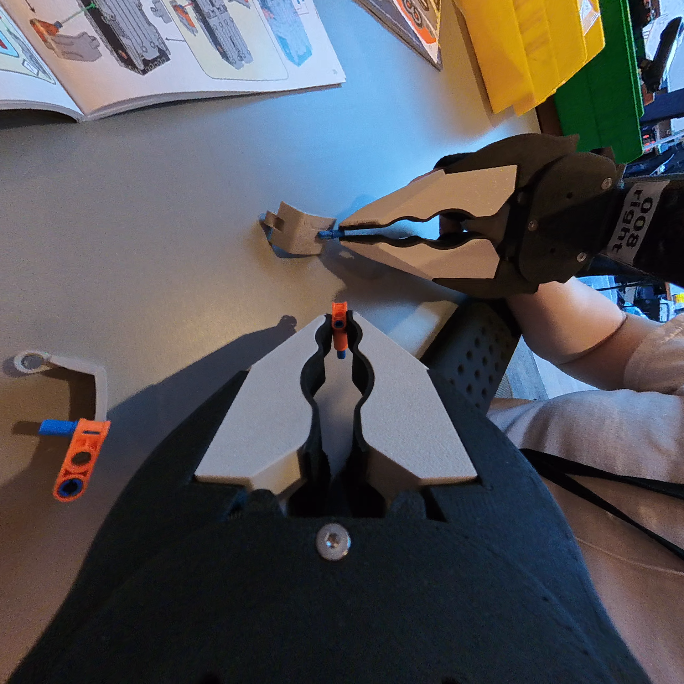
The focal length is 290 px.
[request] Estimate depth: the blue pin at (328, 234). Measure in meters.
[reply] About 0.17 m
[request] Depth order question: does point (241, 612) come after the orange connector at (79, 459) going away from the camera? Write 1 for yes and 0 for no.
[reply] 0
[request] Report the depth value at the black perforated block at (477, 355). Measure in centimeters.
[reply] About 28 cm
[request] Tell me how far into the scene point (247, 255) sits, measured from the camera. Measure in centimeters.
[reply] About 16 cm
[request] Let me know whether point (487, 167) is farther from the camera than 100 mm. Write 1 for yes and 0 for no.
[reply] 1
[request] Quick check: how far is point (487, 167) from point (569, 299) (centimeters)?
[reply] About 24 cm
